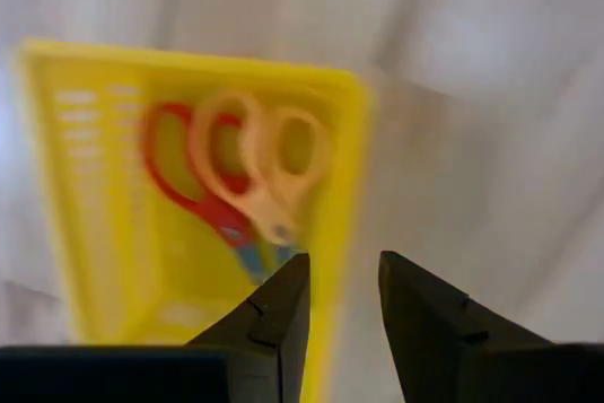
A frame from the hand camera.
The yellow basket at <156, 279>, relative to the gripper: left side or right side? left
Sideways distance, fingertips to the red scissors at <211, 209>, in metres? left: 0.060 metres
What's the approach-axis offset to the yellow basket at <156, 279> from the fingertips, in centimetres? 8.4 centimetres
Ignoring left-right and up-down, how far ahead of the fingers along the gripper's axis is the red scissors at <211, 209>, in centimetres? 7.3 centimetres
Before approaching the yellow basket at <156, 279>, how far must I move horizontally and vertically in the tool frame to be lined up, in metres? left: 0.099 metres / down: 0.056 metres
